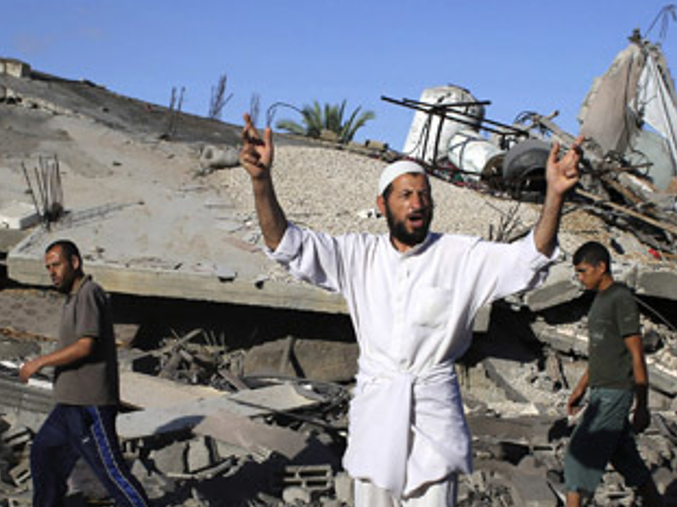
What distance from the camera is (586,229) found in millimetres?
10956

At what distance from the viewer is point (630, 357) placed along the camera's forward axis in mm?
5576

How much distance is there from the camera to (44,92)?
14.1 meters

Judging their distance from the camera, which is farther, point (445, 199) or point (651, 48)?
point (651, 48)

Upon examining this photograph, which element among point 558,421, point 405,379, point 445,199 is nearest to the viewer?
point 405,379

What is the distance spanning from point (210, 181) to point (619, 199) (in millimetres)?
4774

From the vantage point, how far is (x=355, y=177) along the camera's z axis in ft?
41.2

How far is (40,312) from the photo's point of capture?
9460 millimetres

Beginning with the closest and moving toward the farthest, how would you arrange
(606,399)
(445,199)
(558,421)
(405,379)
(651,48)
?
(405,379) < (606,399) < (558,421) < (445,199) < (651,48)

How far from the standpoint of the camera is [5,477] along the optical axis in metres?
6.81

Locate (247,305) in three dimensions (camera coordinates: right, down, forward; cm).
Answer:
(-85, 49, 927)

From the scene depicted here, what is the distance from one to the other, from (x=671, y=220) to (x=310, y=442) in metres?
5.91

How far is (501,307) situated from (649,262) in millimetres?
1730

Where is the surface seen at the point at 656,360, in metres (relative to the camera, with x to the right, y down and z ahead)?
(2.95, 0.99, 9.26)

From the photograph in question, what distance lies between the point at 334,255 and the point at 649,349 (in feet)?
21.3

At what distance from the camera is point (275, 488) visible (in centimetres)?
674

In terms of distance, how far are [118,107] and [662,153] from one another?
810 cm

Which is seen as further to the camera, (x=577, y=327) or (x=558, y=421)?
(x=577, y=327)

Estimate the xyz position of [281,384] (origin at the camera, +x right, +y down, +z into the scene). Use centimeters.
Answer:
(-48, 110, 832)

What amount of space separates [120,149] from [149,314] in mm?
3594

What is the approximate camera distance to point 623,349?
5.58 meters

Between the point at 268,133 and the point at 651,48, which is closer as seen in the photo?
the point at 268,133

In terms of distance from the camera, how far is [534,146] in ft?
38.7
